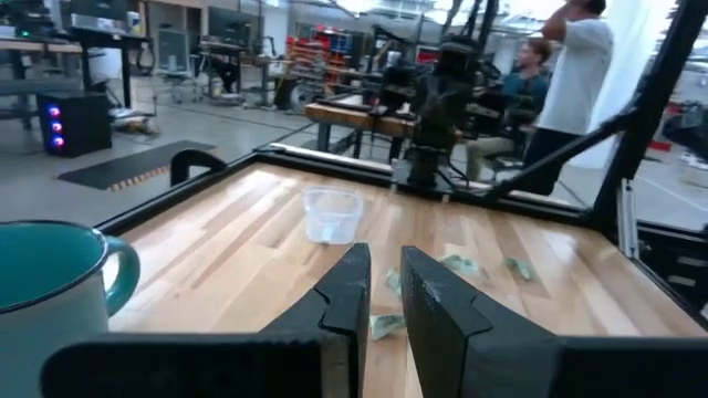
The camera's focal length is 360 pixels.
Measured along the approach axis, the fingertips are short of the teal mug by 0.080 m.
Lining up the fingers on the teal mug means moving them 0.188 m to the left and 0.073 m down.
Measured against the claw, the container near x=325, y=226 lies left.
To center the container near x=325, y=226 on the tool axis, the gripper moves 0.054 m to the left and 0.143 m down.
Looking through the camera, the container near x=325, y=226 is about 0.492 m away.
